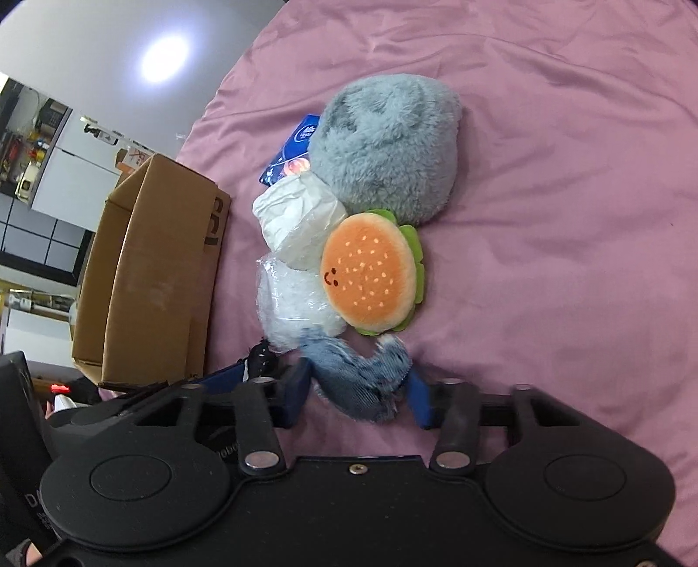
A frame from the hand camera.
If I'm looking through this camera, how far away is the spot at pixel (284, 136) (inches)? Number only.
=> 10.8
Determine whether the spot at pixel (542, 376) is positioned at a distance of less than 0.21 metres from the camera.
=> yes
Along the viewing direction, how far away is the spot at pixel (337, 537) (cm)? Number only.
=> 3.9
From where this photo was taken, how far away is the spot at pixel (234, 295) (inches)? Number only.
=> 10.2
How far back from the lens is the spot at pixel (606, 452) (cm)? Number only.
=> 4.8
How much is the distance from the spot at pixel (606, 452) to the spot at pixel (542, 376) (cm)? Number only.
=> 8.3
